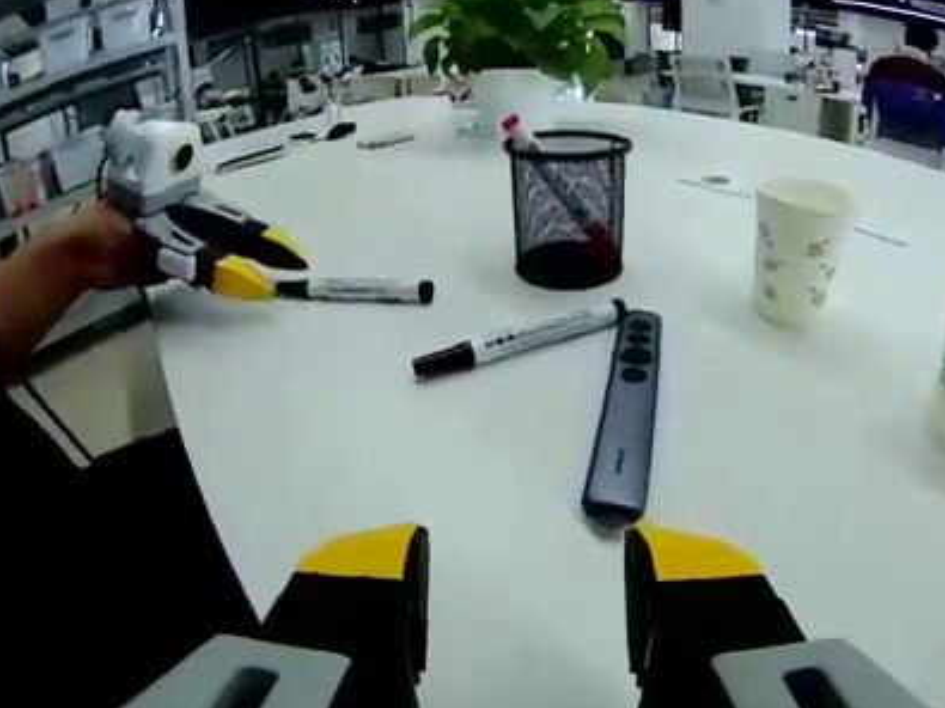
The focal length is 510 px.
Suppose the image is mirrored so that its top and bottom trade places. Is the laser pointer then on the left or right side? Right
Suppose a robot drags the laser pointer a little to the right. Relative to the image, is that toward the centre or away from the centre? Away from the centre
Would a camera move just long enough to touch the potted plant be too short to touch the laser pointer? No
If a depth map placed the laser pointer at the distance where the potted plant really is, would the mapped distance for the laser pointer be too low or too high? Too high
